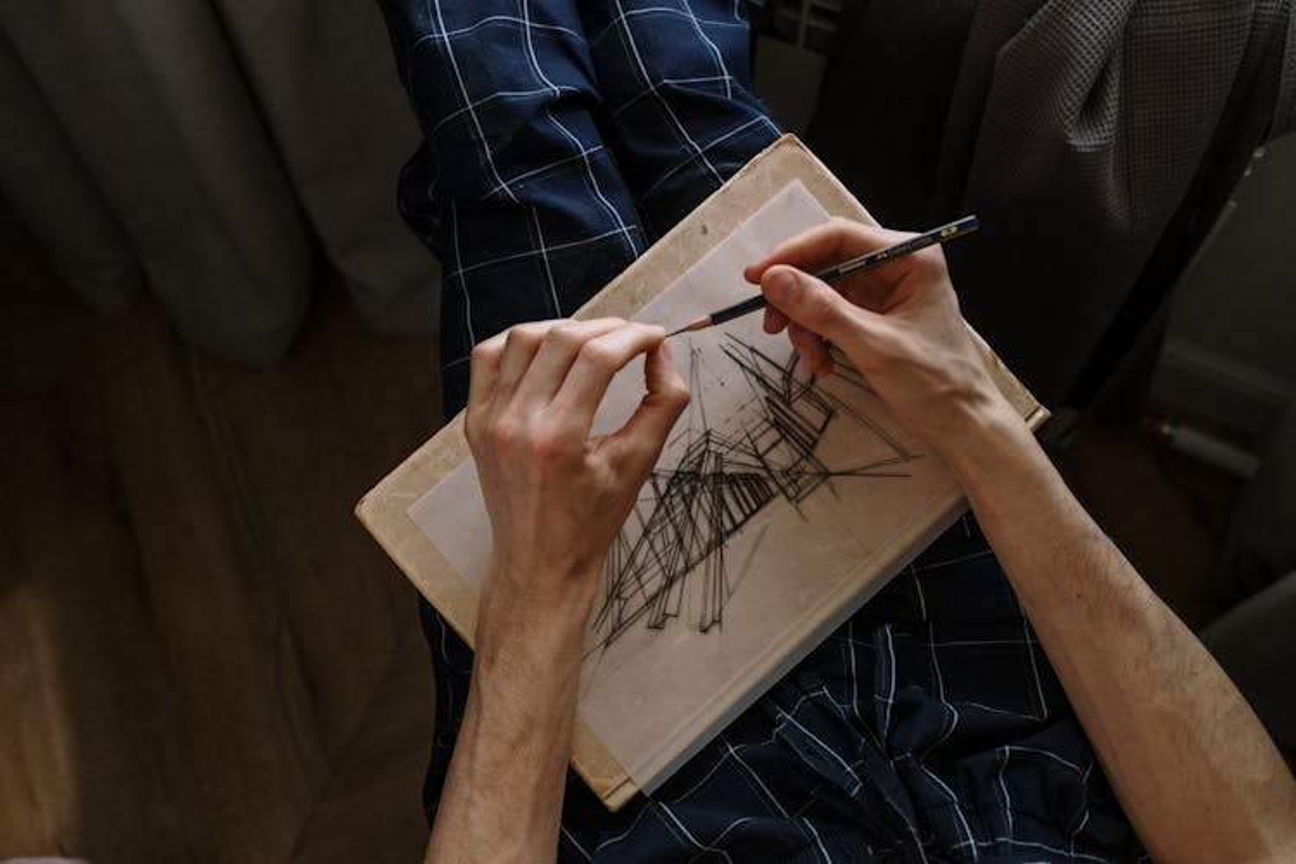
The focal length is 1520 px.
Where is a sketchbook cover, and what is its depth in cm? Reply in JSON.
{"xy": [714, 495], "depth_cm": 80.7}
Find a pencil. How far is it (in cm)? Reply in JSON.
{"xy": [847, 268], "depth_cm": 75.8}
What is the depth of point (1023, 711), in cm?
81.4
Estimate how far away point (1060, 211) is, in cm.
91.2
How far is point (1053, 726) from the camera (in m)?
0.806
